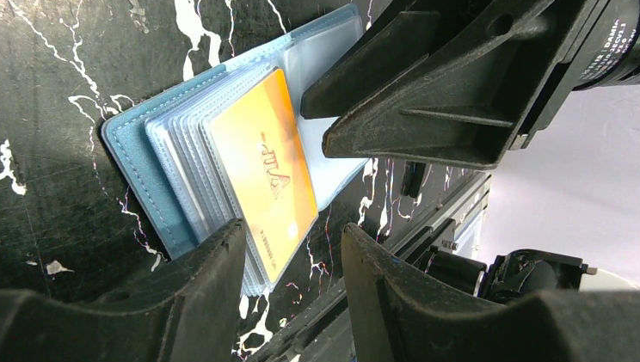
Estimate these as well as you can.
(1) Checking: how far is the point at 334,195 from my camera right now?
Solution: Its depth is about 9.3in.
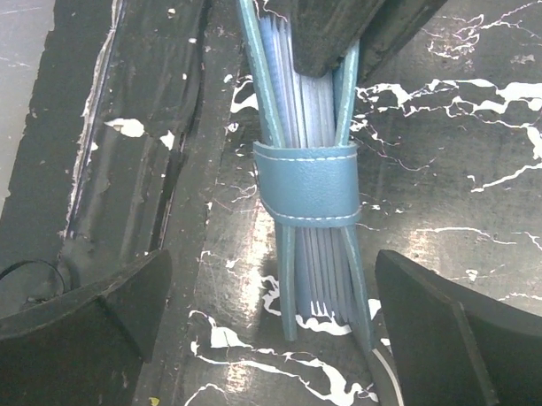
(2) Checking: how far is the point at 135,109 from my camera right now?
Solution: Its depth is about 10.8in.
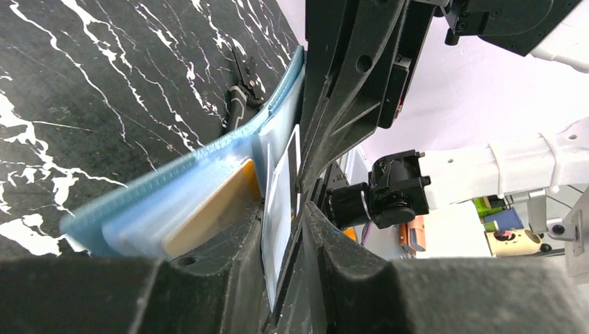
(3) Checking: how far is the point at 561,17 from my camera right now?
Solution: Its depth is about 7.8in.
